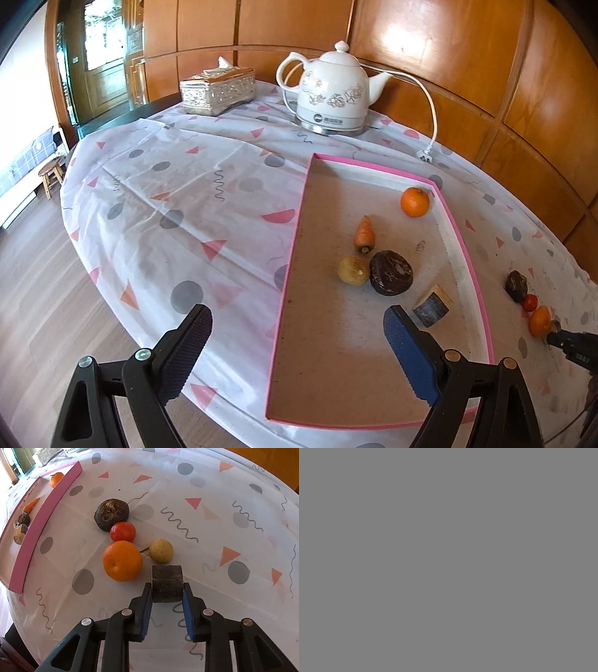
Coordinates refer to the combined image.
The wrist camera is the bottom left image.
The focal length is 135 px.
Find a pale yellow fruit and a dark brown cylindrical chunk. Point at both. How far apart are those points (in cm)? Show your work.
Pale yellow fruit: at (161, 551), depth ≈ 13.9 cm
Dark brown cylindrical chunk: at (167, 580), depth ≈ 11.1 cm
Gap in the image plane ≈ 2.5 cm
Depth gap = 13.9 − 11.1 = 2.8 cm
Distance = √(gap in the image plane² + depth gap²) = √(2.5² + 2.8²) = 3.8 cm
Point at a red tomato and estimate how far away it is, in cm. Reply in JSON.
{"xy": [123, 531], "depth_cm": 14.5}
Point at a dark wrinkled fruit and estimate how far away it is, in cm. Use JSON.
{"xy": [111, 513], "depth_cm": 15.3}
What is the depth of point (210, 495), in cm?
20.5
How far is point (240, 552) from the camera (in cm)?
16.1
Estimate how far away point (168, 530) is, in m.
0.173
